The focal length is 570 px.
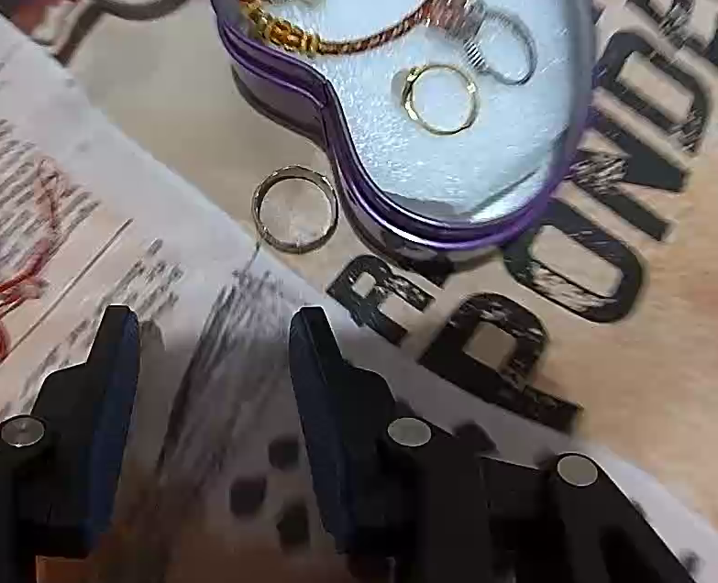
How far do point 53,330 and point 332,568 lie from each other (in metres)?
0.09

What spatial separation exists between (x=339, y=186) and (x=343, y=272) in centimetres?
2.3

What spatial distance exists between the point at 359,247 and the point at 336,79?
4.2 cm

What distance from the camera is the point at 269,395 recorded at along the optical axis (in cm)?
13.2

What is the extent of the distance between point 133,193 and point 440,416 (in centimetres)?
9.4

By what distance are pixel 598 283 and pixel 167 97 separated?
0.424 feet

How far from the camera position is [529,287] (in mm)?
142

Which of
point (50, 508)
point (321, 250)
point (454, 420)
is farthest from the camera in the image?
point (321, 250)

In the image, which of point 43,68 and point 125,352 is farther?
point 43,68

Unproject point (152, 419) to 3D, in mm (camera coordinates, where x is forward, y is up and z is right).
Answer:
(126, -32, -47)

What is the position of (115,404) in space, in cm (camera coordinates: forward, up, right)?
(9.0, -2.1, -4.0)

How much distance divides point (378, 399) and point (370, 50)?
0.08 meters

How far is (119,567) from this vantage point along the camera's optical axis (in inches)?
4.15

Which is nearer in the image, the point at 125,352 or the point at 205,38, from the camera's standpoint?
the point at 125,352

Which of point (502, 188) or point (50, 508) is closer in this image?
point (50, 508)

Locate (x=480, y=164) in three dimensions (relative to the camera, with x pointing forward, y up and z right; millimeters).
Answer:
(125, 27, 28)

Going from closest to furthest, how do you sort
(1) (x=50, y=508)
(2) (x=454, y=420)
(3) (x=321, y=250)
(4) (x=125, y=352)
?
(1) (x=50, y=508), (4) (x=125, y=352), (2) (x=454, y=420), (3) (x=321, y=250)

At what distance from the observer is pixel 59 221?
0.13 metres

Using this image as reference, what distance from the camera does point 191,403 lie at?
5.06 inches

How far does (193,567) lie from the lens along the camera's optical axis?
104 mm

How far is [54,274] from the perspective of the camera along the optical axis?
0.13 meters

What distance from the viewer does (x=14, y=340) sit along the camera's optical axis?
4.83 inches

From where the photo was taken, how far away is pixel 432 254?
14.6 cm
